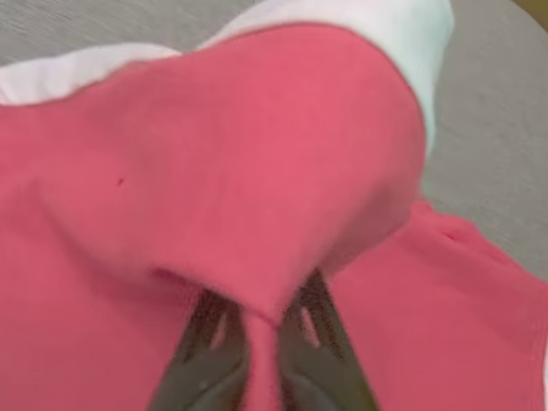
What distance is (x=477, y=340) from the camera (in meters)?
0.281

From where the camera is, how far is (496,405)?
27.3 centimetres

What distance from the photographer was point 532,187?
1.138 feet

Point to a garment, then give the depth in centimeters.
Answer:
(468, 321), 28.2 centimeters

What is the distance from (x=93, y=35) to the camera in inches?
9.95

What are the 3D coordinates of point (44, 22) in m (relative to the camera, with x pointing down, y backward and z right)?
(-0.075, -0.246, -0.094)

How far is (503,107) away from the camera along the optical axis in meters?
0.356

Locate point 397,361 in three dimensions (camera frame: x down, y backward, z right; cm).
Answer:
(6.7, -25.9, 5.3)

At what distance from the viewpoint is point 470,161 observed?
1.064 ft

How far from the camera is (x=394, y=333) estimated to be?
264mm

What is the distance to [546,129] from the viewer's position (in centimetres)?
37.1
